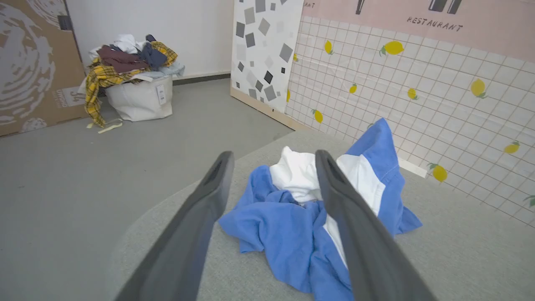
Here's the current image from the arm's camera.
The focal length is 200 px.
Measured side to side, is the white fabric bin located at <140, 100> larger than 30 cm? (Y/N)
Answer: N
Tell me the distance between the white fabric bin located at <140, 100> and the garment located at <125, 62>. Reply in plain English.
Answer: Measured in 3D, the distance from the white fabric bin located at <140, 100> to the garment located at <125, 62> is 21.3 cm.
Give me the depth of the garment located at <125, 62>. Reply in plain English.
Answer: Seen from the camera, the garment located at <125, 62> lies at a depth of 97.6 cm.
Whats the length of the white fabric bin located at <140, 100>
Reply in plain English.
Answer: The longest measurement of the white fabric bin located at <140, 100> is around 33.1 cm.
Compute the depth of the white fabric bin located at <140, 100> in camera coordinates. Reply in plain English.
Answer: Measured from the camera, the white fabric bin located at <140, 100> is 111.3 cm away.
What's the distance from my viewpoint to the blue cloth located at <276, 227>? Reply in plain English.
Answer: The distance from the camera to the blue cloth located at <276, 227> is 25.7 cm.
